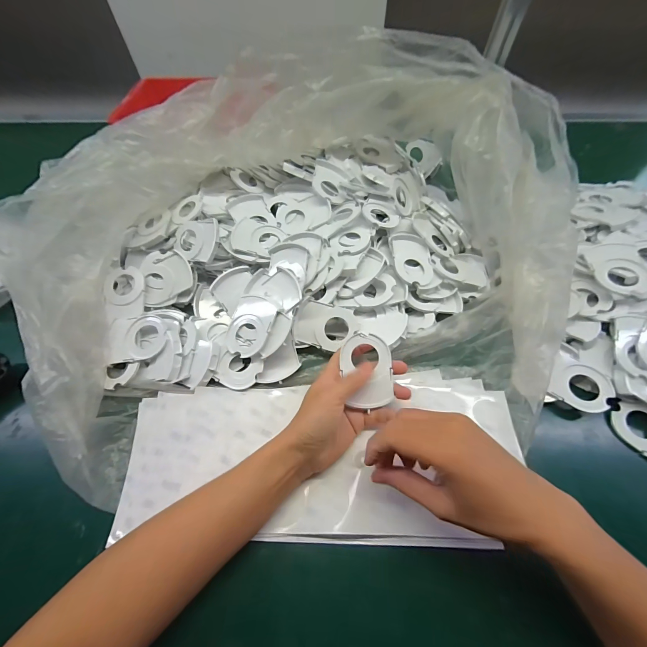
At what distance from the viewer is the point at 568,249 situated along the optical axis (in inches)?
12.34

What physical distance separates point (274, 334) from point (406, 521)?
22.8 cm

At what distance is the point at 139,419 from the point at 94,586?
0.145 metres

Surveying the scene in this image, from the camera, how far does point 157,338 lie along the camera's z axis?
1.134 ft

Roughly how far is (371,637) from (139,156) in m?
0.579

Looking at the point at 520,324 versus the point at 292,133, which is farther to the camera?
the point at 292,133

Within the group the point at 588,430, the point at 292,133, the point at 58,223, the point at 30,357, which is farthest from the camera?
the point at 292,133

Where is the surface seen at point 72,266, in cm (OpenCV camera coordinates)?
(-30.8, -7.0, 35.5)

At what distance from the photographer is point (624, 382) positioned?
313mm

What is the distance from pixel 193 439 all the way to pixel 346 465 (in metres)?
0.166

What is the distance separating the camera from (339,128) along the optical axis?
448 millimetres

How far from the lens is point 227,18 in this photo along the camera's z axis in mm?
844

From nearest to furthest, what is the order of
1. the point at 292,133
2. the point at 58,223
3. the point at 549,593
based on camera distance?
the point at 549,593
the point at 58,223
the point at 292,133

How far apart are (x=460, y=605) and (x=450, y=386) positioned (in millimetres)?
192

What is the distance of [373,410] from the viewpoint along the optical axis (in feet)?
0.978

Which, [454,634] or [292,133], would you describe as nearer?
[454,634]

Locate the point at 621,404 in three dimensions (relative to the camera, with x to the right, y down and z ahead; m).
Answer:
(0.333, 0.091, 0.322)

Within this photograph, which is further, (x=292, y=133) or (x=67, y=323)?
(x=292, y=133)

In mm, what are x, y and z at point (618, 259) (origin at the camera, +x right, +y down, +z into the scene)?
(359, -78, 352)

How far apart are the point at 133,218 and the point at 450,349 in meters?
0.454

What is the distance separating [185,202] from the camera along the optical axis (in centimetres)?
42.6

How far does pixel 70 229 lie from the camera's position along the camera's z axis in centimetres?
35.7

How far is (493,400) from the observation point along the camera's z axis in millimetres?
322
